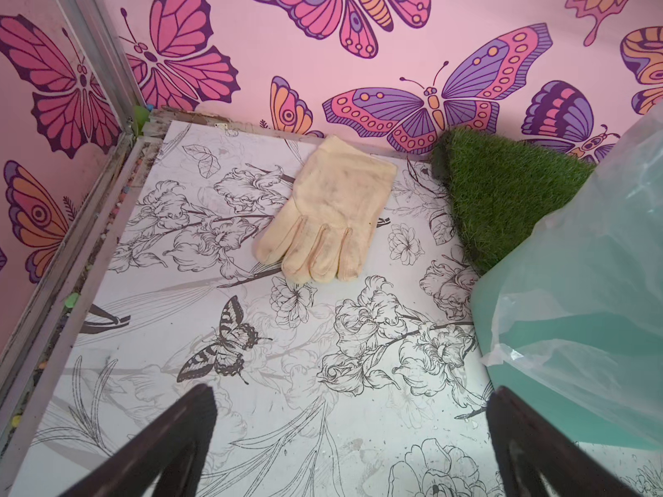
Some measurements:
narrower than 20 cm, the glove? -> yes
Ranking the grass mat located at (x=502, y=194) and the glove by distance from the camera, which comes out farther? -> The grass mat is more distant.
